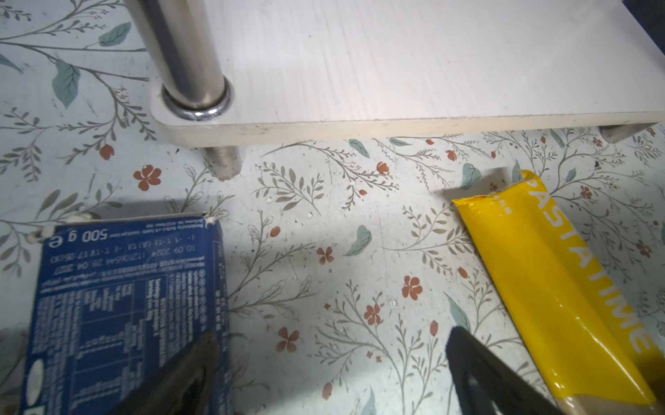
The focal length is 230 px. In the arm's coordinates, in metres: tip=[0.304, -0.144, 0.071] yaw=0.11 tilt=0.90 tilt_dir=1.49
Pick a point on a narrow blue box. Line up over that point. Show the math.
Narrow blue box: at (130, 296)
Going straight down, the gripper lands at: (311, 330)
Gap right in the image ~ -0.087 m
Gap up in the image ~ 0.017 m
Image right, in the arm's axes = (cos(yaw), sin(yaw)) = (cos(0.11), sin(0.11)) = (0.994, 0.110)
Image up, in the arm's axes = (-sin(yaw), cos(yaw)) = (-0.110, 0.994)
Move = gap right * image right + gap up * image up = -0.087 * (0.994, 0.110) + 0.017 * (-0.110, 0.994) = (-0.088, 0.007) m
Target = tip + move = (0.304, -0.144) + (-0.088, 0.007) = (0.216, -0.137) m
Length of the move = sqrt((-0.088)**2 + 0.007**2) = 0.088 m
Lined up to begin with (within 0.02 m)? 0.088 >= 0.02, so no
